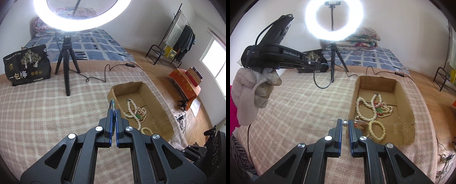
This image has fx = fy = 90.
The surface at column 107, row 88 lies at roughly 0.37m from the camera.
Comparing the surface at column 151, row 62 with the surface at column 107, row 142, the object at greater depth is the surface at column 151, row 62.
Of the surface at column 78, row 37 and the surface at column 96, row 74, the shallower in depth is the surface at column 96, row 74.
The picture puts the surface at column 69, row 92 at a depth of 0.29m.
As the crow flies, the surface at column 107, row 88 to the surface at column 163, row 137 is 0.31m.
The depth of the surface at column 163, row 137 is 0.27m.
